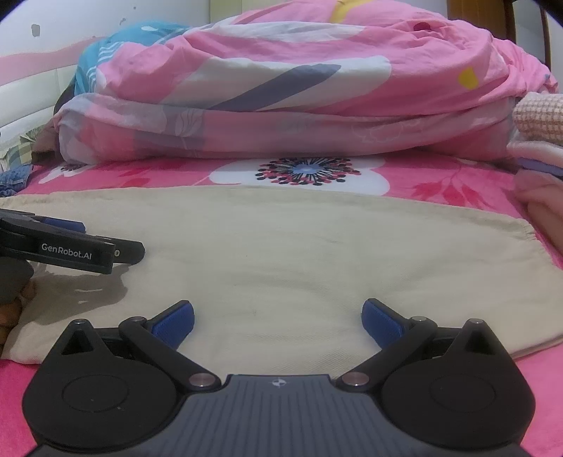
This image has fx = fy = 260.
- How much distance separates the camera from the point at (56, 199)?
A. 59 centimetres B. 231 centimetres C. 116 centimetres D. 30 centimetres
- D
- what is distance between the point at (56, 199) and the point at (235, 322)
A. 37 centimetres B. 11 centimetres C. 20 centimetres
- A
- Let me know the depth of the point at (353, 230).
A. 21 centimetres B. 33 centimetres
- A
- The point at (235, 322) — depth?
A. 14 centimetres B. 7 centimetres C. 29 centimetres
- A
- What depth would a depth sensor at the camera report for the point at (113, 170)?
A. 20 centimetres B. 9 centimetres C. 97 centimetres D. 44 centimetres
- D
